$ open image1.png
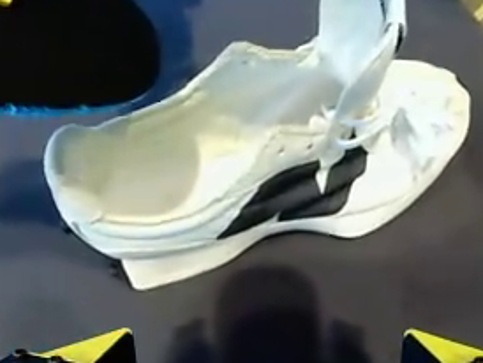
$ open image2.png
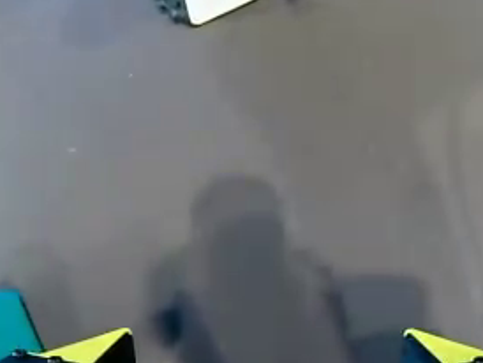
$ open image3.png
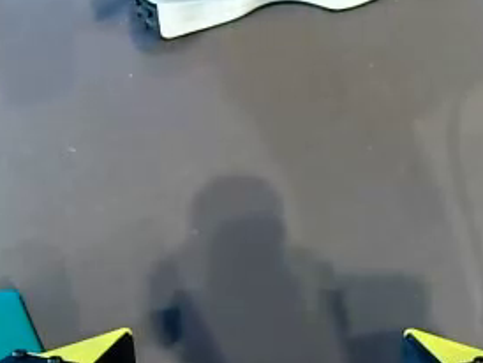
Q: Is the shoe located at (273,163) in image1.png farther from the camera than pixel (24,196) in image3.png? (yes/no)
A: no
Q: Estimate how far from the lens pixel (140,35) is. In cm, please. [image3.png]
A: 31.0 cm
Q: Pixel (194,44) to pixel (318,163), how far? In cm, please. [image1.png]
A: 21.2 cm
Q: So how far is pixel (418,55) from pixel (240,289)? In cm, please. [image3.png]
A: 25.9 cm
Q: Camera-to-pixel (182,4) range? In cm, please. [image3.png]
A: 28.3 cm
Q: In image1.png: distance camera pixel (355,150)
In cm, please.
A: 20.8 cm
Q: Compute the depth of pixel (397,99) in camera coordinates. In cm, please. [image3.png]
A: 29.5 cm
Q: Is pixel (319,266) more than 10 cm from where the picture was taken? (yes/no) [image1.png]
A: yes
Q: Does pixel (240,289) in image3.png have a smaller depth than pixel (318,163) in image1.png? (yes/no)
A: no
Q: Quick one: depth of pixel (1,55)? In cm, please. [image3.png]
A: 31.3 cm
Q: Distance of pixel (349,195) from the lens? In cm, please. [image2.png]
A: 28.2 cm
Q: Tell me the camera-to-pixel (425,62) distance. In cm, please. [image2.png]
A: 30.1 cm
